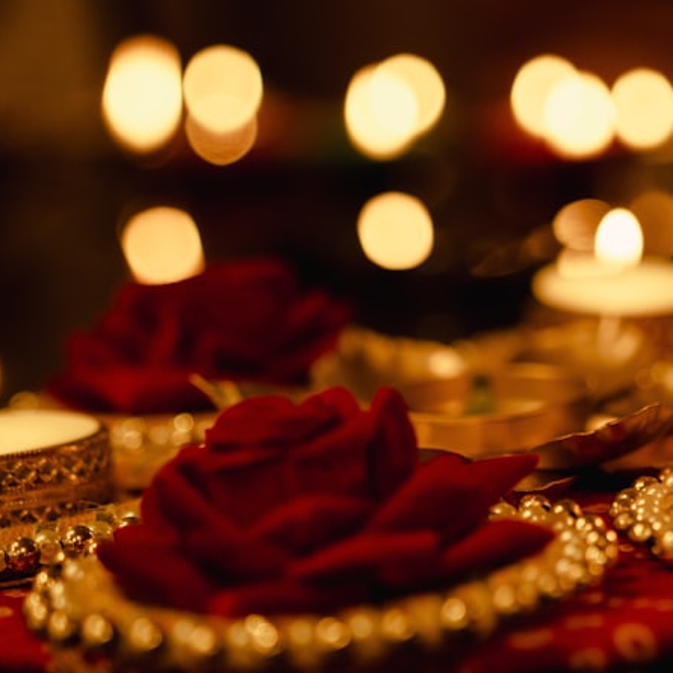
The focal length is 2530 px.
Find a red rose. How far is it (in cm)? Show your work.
Position in the image: (316, 510)
Endpoints: (103, 546), (534, 465)
Size in the image = sqrt((534 - 103)^2 + (546 - 465)^2) = 439 px
Actual size: about 7.0 cm
Depth = focal length * actual size / size in the image = 2530 * 7.0 / 439 = 40.3 cm
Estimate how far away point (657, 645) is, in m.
0.408
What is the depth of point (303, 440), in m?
0.410
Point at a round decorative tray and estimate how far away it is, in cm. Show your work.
Position in the image: (300, 640)
Endpoints: (55, 654), (599, 576)
Size in the image = sqrt((599 - 55)^2 + (654 - 576)^2) = 550 px
Actual size: about 8.5 cm
Depth = focal length * actual size / size in the image = 2530 * 8.5 / 550 = 39.1 cm
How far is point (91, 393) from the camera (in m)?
0.560
